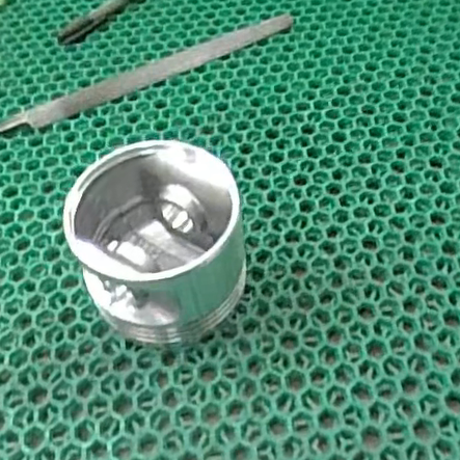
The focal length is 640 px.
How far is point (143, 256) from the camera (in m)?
0.28
